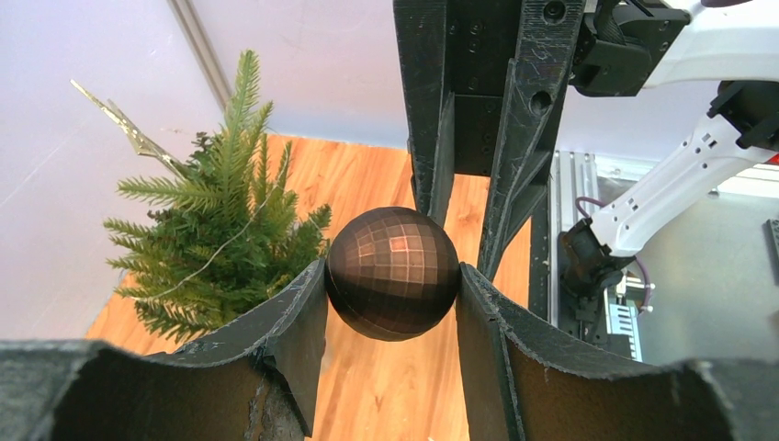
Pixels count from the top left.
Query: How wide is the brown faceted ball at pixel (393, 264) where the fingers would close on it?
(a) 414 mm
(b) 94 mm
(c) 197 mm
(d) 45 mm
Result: d
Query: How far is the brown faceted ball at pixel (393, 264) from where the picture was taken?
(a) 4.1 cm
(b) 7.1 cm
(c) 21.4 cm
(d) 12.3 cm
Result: d
